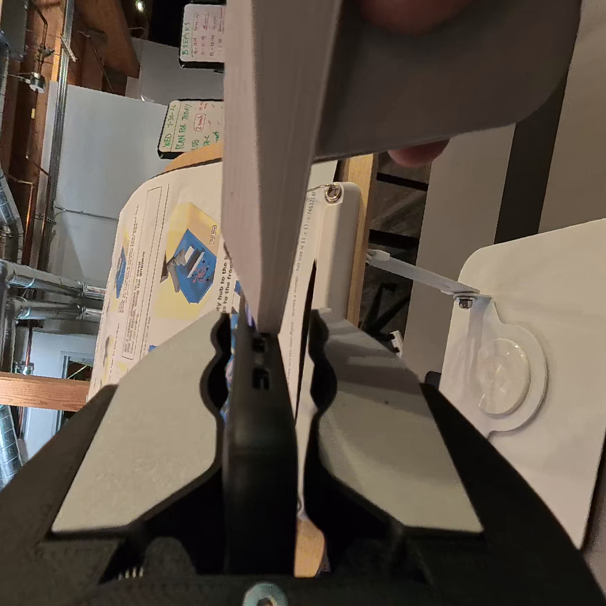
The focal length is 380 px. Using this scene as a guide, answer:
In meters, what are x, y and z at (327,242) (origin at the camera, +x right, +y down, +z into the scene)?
(0.013, -0.034, 0.237)

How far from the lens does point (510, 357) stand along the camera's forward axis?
307 millimetres

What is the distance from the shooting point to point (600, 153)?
0.946 ft

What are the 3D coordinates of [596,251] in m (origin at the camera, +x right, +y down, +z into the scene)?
(0.185, -0.029, 0.268)

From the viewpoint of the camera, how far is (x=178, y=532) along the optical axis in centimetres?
6.1

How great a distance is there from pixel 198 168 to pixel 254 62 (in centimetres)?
31.0

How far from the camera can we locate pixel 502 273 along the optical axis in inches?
13.61

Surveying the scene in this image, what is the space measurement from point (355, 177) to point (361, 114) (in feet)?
0.650

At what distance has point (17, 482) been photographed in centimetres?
6.0

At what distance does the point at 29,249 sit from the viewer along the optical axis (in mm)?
3762

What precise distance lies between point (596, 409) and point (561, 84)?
0.819ft

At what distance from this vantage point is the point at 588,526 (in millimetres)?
232

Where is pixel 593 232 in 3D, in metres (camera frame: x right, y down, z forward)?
(0.187, -0.042, 0.275)

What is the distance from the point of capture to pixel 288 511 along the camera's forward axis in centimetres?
5.8

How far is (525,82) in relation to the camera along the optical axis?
0.075 metres
